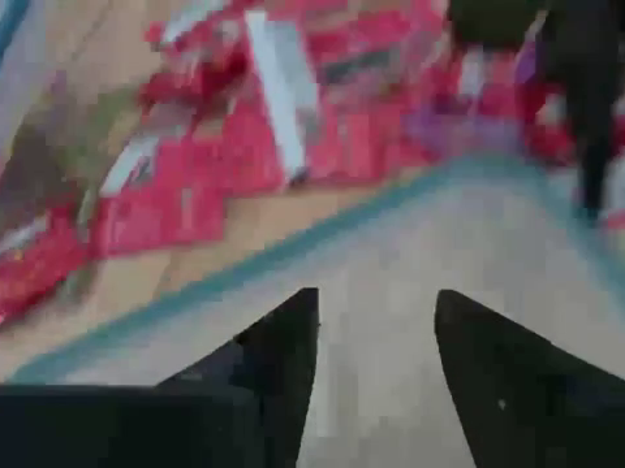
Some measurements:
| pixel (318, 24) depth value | 36 centimeters |
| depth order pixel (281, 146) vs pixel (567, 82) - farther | Pixel (281, 146) |
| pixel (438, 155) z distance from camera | 27 centimeters |
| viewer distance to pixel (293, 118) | 31 centimeters |
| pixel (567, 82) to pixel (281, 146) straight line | 18 centimeters |
